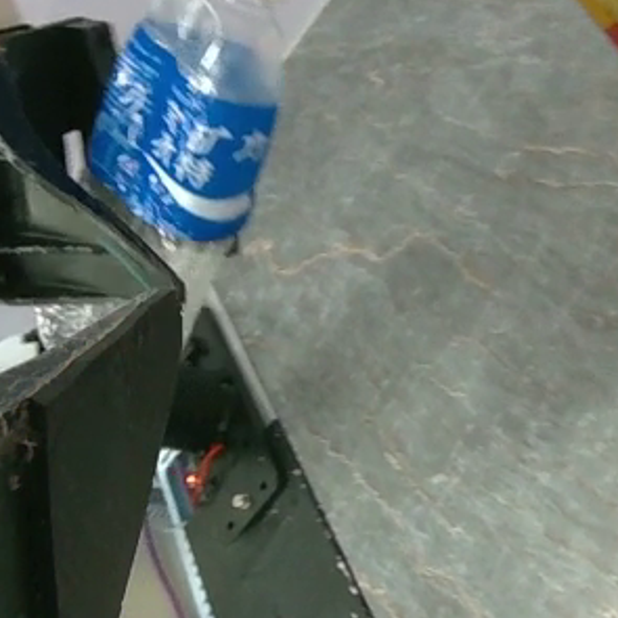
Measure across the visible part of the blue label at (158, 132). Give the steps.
Actual span ≈ 7.0 cm
Endpoints: (103, 100), (253, 189)
Span in pixels = √((253 − 103)² + (189 − 100)²) = 174 px
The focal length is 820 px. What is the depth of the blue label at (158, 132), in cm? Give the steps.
Depth = focal length × actual span / span in pixels = 820 × 7.0 / 174 = 33.0 cm
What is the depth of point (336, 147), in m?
0.66
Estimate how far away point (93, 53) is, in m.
0.36
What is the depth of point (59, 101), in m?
0.36
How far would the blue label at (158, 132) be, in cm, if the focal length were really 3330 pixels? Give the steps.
Depth = focal length × actual span / span in pixels = 3330 × 7.0 / 174 = 134.0 cm
